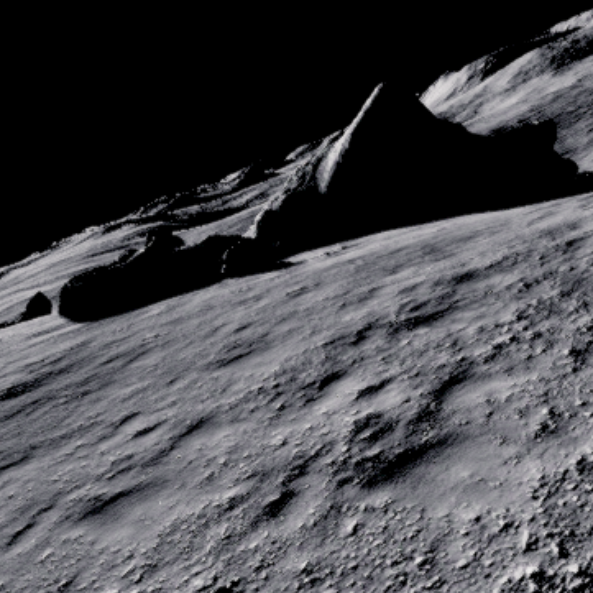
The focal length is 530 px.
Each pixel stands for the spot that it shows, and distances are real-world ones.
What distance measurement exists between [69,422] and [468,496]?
8.85 meters

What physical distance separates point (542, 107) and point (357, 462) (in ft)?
243

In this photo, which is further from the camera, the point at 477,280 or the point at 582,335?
the point at 477,280

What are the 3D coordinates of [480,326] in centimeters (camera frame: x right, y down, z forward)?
(288, 48, 797)

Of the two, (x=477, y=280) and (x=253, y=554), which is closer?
(x=253, y=554)

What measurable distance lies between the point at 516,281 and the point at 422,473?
207 inches

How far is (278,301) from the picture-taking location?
1393cm

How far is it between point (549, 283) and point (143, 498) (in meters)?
7.07

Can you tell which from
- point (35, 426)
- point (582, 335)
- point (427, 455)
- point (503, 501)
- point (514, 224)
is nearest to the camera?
point (503, 501)

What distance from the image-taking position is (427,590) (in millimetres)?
3823

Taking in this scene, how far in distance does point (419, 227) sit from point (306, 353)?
10890mm

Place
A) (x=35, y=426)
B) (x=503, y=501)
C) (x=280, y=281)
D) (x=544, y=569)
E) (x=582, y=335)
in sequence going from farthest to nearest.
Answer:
(x=280, y=281) → (x=35, y=426) → (x=582, y=335) → (x=503, y=501) → (x=544, y=569)

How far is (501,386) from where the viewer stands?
6.09 metres

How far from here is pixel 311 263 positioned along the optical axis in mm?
17854

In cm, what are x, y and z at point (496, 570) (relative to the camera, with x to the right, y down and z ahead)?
(153, 210, 374)

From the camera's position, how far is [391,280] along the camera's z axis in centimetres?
1217

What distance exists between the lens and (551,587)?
11.3ft

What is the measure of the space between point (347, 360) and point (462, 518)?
4.39 m

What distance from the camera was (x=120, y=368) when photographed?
13203 millimetres

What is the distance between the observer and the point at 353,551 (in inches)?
178

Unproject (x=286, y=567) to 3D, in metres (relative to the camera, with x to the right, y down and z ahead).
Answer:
(-0.08, 2.51, 4.66)

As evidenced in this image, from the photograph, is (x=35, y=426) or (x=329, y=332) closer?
(x=329, y=332)

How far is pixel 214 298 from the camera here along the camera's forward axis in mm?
17135
